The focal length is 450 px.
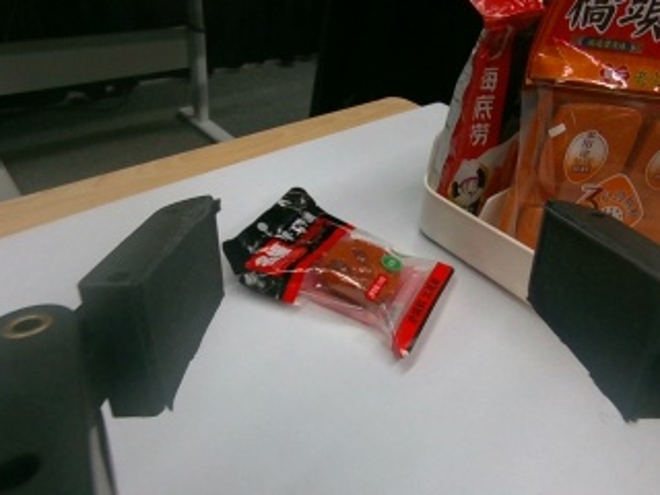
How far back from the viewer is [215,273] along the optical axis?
10.7cm

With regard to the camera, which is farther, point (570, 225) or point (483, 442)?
point (483, 442)

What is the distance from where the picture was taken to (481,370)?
291 millimetres

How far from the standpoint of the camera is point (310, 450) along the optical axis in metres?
0.24

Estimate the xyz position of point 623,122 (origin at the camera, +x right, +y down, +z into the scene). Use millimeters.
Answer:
(198, -84, 291)

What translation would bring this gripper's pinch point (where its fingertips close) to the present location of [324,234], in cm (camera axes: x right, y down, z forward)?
(-1.3, -0.6, 25.8)

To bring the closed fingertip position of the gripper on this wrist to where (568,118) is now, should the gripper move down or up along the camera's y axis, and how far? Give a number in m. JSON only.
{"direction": "up", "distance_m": 0.080}

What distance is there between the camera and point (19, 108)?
1.84 meters

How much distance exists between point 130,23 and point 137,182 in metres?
1.87

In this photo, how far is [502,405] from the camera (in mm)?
273

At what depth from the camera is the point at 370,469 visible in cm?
23.4

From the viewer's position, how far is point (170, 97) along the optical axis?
6.983 ft

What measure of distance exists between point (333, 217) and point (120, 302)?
325 millimetres

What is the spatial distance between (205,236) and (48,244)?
29.7cm

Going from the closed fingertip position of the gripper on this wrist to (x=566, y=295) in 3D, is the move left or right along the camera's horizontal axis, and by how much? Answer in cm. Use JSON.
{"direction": "right", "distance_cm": 4.2}

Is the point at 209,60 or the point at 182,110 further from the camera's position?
the point at 209,60

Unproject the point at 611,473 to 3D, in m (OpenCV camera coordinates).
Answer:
(0.160, 0.128, 0.245)

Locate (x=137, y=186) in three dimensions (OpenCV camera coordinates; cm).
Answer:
(-18.2, -5.8, 43.0)

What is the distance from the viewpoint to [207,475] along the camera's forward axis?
223mm

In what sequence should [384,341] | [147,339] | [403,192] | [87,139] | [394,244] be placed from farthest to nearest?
1. [87,139]
2. [403,192]
3. [394,244]
4. [384,341]
5. [147,339]

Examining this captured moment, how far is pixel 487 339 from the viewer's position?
0.31 m

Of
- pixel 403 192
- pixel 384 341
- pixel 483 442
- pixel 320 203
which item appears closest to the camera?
pixel 483 442

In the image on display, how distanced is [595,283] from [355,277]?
233mm

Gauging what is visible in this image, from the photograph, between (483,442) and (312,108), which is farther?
(312,108)

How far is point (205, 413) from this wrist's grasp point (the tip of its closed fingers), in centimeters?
18.6

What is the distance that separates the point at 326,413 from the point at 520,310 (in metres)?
0.18

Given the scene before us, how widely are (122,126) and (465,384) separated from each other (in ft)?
6.30
